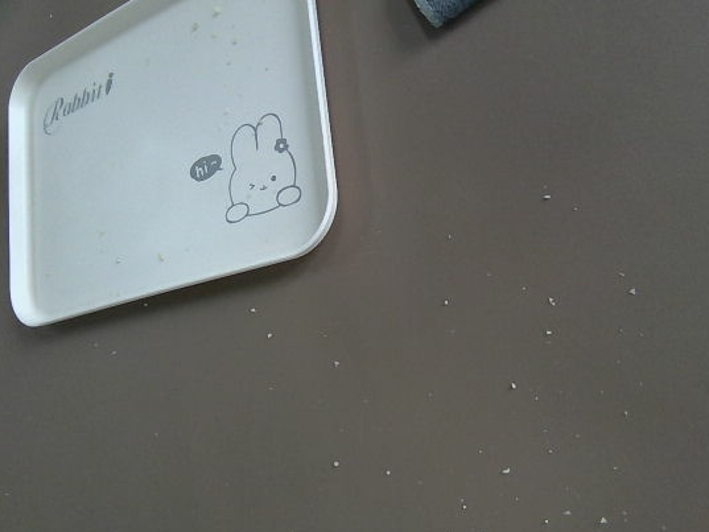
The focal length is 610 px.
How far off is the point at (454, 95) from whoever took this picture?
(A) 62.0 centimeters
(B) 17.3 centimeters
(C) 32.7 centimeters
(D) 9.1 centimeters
(C) 32.7 centimeters
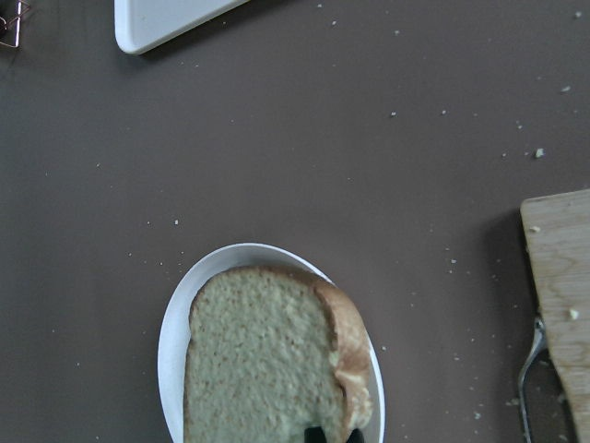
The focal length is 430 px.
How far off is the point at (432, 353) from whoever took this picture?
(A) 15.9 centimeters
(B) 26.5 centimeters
(B) 26.5 centimeters
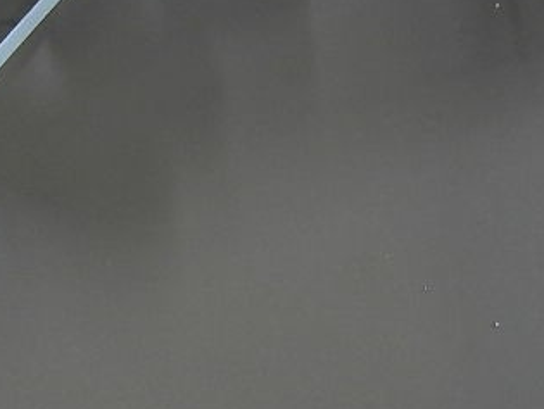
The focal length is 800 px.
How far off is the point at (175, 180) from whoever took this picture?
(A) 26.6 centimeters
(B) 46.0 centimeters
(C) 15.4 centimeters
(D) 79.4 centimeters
(B) 46.0 centimeters
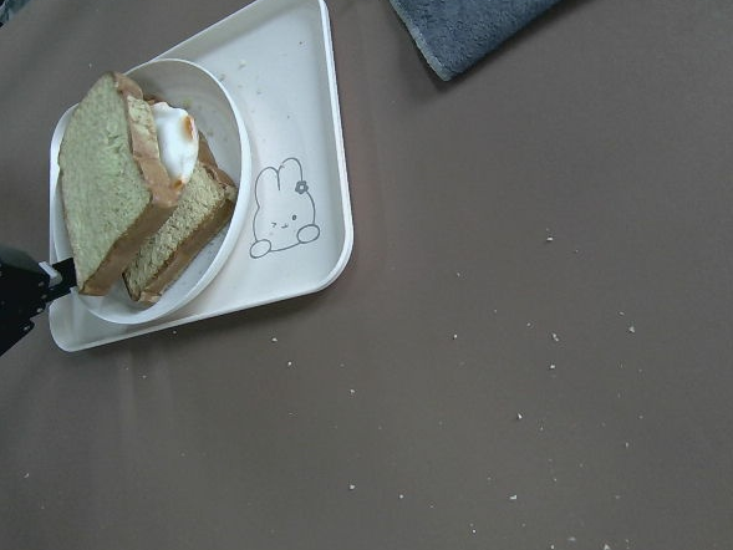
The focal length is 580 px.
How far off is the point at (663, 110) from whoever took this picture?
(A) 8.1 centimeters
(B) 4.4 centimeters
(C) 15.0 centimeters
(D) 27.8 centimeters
(D) 27.8 centimeters
